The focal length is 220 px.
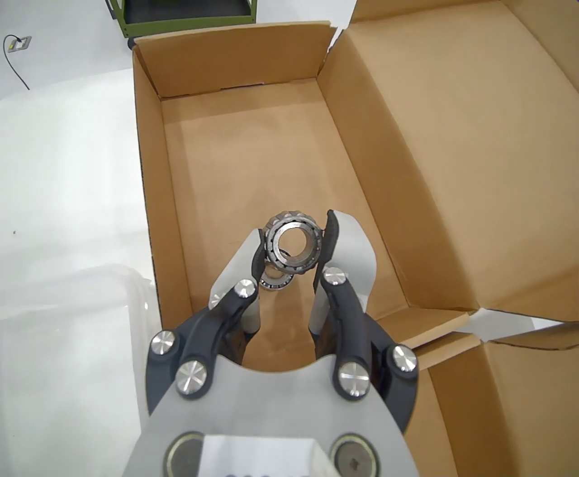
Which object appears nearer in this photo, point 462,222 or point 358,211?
point 462,222

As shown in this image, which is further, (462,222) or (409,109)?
(409,109)

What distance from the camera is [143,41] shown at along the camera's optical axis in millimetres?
190

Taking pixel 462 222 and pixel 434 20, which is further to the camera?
pixel 434 20

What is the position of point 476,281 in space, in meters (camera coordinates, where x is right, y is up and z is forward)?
(0.145, -0.037, 0.154)

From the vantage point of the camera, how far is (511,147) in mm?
173

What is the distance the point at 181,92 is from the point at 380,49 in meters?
0.224

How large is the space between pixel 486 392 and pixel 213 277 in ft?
0.752

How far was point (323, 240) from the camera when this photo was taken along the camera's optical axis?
0.115m

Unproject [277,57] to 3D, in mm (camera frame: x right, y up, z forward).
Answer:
(-6, 199, 239)

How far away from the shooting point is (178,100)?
249 millimetres

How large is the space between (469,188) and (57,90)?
0.466m

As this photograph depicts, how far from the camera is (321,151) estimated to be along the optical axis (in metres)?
0.248

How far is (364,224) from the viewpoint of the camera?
228 millimetres

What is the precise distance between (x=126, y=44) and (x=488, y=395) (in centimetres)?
174.7

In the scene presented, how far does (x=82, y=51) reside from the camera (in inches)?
40.25

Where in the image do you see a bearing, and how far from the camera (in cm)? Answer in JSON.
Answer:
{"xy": [290, 246], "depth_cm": 21.3}

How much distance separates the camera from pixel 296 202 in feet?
0.748
